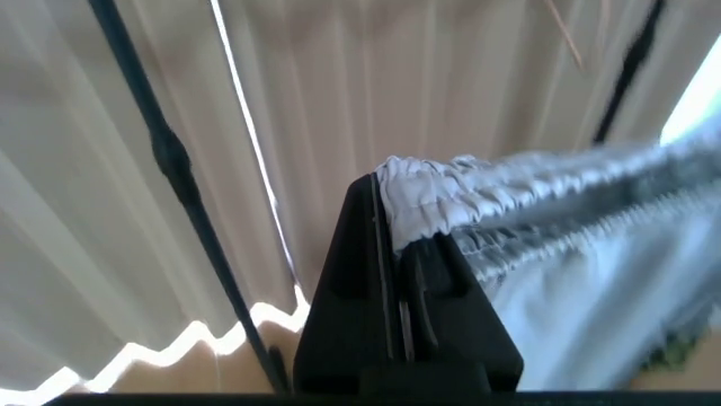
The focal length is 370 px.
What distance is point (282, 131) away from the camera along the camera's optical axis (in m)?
0.751

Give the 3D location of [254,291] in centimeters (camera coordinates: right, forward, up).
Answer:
(-29.2, 106.2, -26.9)

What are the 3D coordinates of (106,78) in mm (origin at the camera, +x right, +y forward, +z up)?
(-390, 582, 185)

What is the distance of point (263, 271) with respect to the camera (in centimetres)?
99.5

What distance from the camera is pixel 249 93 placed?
2.195ft

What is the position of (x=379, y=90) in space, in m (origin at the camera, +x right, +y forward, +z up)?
(0.048, 0.773, 0.221)

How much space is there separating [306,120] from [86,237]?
49.7cm

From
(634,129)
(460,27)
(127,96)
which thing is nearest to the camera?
(127,96)

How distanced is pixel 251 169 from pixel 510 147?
0.702m

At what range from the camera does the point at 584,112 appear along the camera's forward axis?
1.060 m

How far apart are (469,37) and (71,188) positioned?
822 millimetres

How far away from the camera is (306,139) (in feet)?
2.622

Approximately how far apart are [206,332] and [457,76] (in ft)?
3.167

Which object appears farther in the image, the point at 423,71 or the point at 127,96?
the point at 423,71

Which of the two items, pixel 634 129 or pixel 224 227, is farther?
pixel 634 129

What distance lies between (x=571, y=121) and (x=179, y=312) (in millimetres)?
1225

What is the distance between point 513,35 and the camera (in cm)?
80.6

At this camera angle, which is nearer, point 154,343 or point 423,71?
point 423,71

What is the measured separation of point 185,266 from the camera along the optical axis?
0.863 m

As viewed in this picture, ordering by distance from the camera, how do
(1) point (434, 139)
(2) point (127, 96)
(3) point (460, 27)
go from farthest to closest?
(1) point (434, 139)
(3) point (460, 27)
(2) point (127, 96)

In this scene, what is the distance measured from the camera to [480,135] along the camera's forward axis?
37.68 inches

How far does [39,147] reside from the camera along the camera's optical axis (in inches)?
24.04

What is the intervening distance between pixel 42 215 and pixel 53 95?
0.781ft
